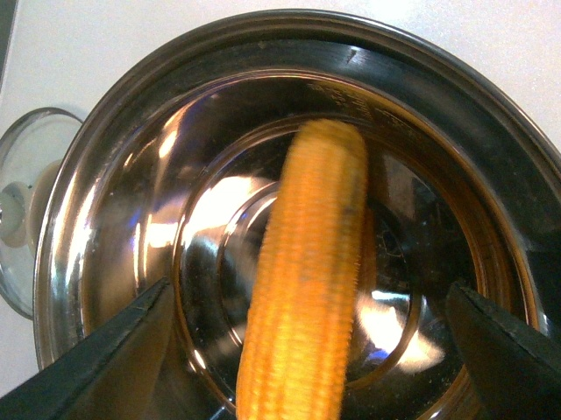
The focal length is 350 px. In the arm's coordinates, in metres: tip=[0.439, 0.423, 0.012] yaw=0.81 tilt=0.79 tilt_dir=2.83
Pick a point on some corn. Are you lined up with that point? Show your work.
Corn: at (291, 375)
Going straight down, the gripper lands at: (354, 286)
Error right in the picture: about -0.026 m
Error up in the picture: about -0.040 m
Picture right, in the arm's axes = (cos(yaw), sin(yaw)) = (cos(0.81), sin(0.81)) = (0.689, 0.724)
Picture up, in the arm's axes = (-sin(yaw), cos(yaw)) = (-0.724, 0.689)
Move = error right * picture right + error up * picture up = -0.026 * (0.689, 0.724) + (-0.040) * (-0.724, 0.689) = (0.011, -0.046) m
Target = tip + move = (0.439, 0.423) + (0.011, -0.046) = (0.450, 0.377) m
Distance to move = sqrt(0.011^2 + (-0.046)^2) = 0.047 m
Lined up (within 0.02 m)? 0.047 >= 0.02, so no
